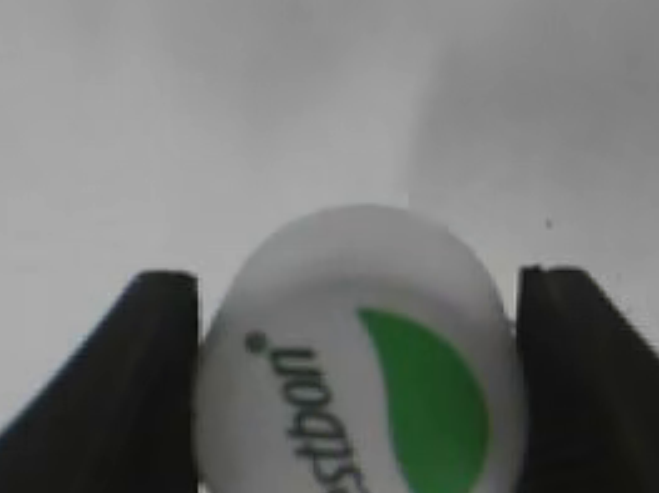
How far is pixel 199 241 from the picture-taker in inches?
5.91

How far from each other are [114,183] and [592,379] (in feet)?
0.236

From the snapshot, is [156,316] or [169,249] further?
[169,249]

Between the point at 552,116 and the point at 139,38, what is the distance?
49 mm

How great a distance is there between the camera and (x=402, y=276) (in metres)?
0.110

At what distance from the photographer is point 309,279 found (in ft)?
0.361

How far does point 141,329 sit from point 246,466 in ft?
0.058

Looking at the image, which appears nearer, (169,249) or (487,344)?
(487,344)

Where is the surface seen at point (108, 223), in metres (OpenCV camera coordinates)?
(-0.027, -0.003, 0.150)

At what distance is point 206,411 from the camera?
11.3 cm

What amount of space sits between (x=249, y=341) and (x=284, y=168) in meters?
0.039

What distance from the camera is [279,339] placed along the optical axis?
0.110 meters

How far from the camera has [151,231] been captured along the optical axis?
15.0 cm

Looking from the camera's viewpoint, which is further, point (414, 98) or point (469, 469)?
point (414, 98)

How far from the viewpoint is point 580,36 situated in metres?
0.137

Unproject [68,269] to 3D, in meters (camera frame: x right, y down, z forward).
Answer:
(-0.032, 0.003, 0.153)

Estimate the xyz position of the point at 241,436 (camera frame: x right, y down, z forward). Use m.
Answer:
(-0.008, 0.017, 0.113)

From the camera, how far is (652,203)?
0.144 m

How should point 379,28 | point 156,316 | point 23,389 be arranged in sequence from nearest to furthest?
1. point 156,316
2. point 379,28
3. point 23,389

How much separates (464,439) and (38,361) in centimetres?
6.8

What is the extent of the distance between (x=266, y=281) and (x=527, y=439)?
1.07 inches

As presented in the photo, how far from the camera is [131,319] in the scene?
0.107 metres

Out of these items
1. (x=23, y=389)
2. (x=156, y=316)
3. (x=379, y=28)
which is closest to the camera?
(x=156, y=316)
